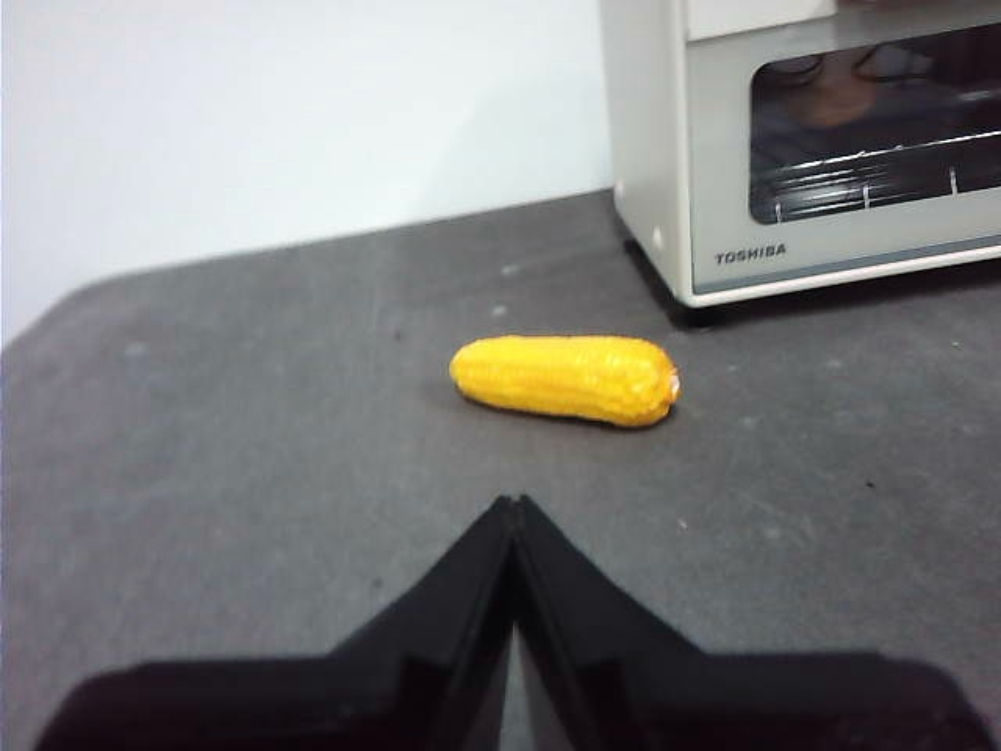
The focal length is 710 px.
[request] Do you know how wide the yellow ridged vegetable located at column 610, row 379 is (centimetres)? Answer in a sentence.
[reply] Measured across, the yellow ridged vegetable located at column 610, row 379 comes to 4.3 cm.
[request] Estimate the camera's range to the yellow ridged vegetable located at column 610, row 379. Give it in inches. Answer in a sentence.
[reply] In this image, the depth of the yellow ridged vegetable located at column 610, row 379 is roughly 14.1 in.
